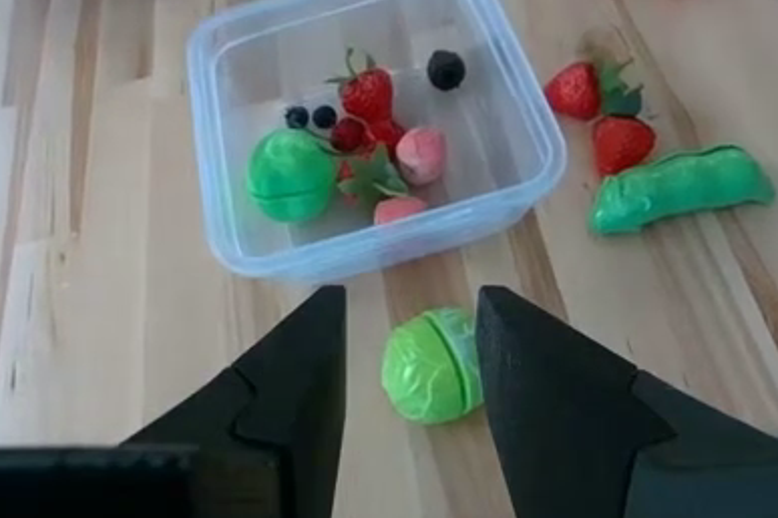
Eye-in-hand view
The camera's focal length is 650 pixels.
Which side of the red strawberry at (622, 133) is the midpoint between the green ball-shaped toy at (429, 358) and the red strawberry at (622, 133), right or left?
Left.
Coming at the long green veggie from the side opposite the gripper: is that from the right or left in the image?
Right.
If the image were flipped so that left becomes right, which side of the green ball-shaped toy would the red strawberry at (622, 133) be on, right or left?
Left.
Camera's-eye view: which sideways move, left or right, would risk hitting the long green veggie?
Right.
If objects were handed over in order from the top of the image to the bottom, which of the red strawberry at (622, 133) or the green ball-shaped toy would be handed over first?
The red strawberry.
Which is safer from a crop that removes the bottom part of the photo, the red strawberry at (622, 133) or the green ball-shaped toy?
The red strawberry.
